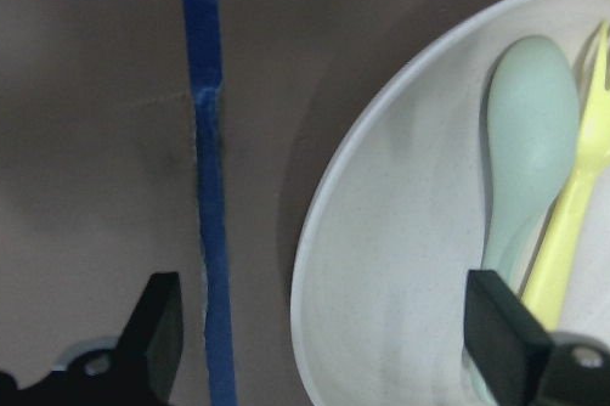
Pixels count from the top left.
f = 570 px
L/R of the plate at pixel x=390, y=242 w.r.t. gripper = right
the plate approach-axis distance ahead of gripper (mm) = 57
